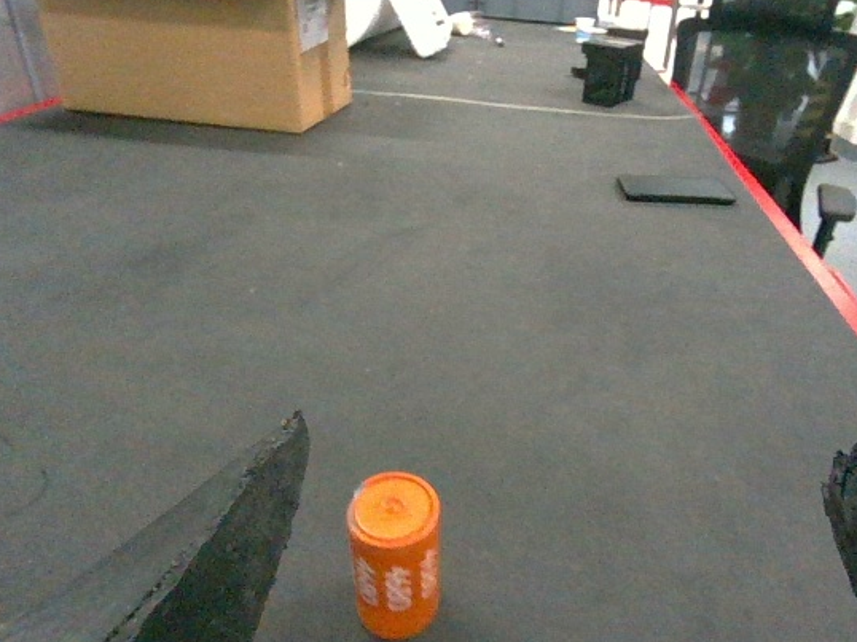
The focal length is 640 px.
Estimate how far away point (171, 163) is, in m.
0.959
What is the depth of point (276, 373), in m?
0.531
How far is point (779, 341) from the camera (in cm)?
63.3
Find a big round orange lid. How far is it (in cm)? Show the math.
Position in the image: (394, 508)
Edges: (349, 508), (438, 508)
Apparent size = 438 - 349 = 89 px
Actual size ≈ 4.3 cm
Distance from the camera = focal length · actual size / apparent size = 640 · 4.3 / 89 = 30.9 cm
